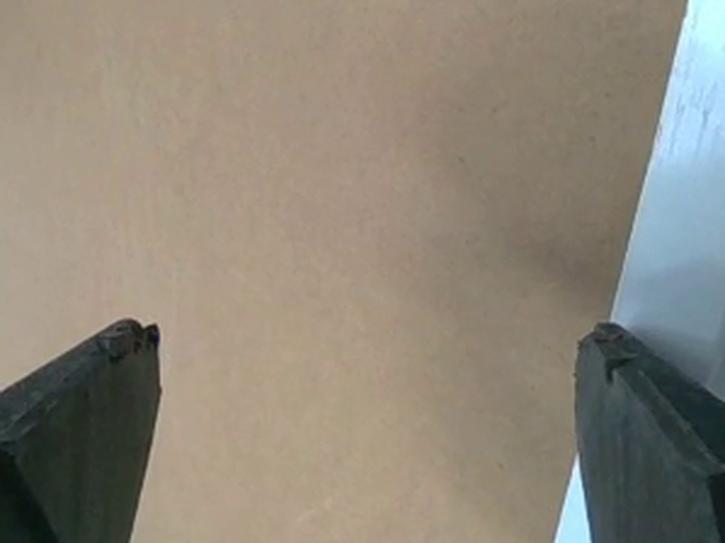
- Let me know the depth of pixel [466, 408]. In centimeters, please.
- 19.5 centimeters
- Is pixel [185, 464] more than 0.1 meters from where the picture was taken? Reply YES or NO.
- YES
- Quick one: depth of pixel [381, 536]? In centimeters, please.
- 23.2 centimeters
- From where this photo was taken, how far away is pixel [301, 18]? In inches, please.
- 8.0 inches
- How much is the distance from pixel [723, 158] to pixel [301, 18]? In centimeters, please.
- 10.1 centimeters
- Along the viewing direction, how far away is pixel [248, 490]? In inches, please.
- 11.1 inches
